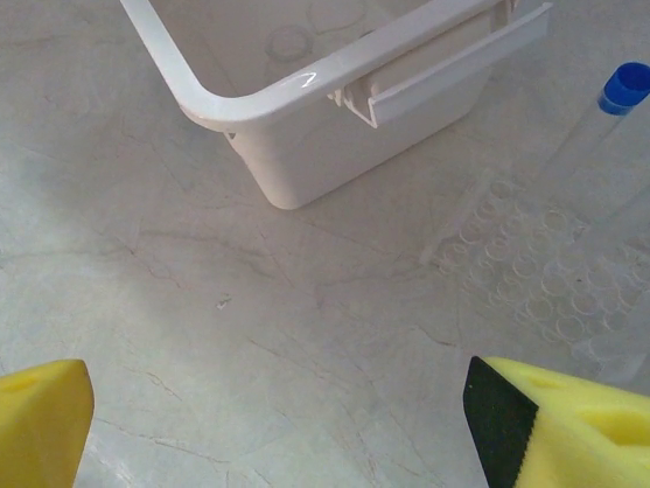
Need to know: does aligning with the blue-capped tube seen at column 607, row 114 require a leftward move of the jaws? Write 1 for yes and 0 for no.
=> 0
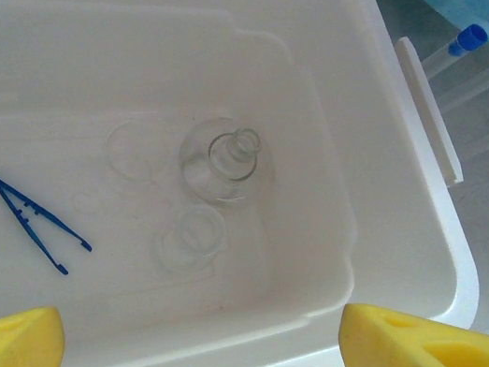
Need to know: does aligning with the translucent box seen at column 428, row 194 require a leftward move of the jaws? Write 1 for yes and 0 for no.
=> 0
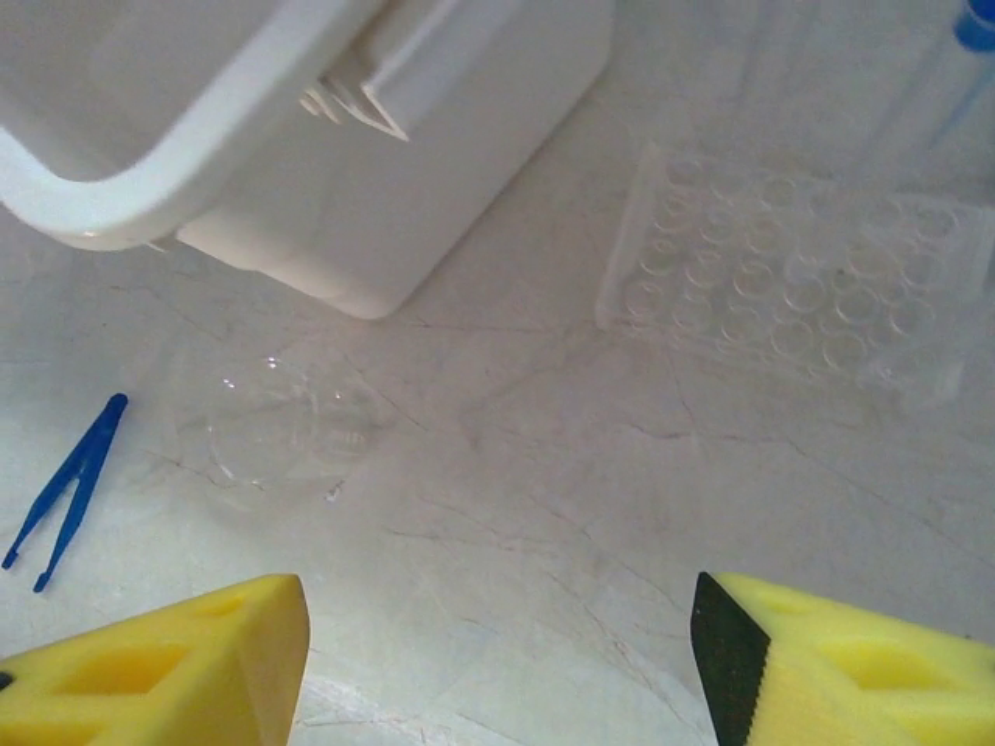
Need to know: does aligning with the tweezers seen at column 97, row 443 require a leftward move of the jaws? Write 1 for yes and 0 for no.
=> 1
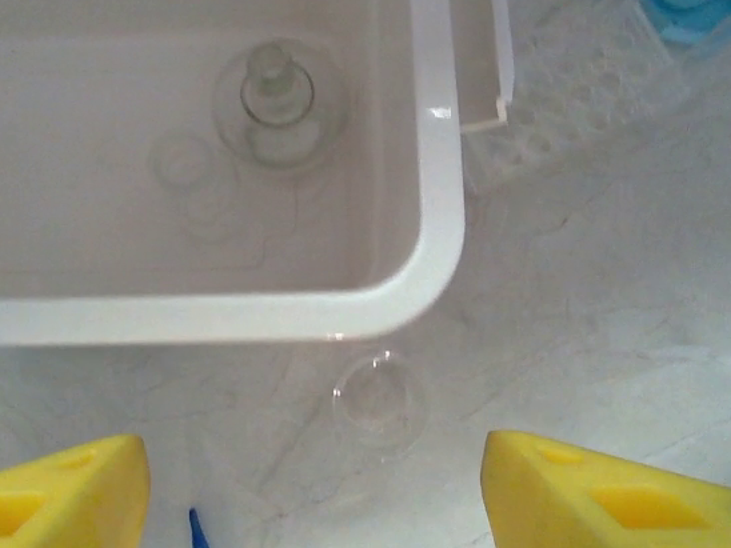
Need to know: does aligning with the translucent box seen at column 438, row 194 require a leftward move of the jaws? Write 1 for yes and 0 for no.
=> 0
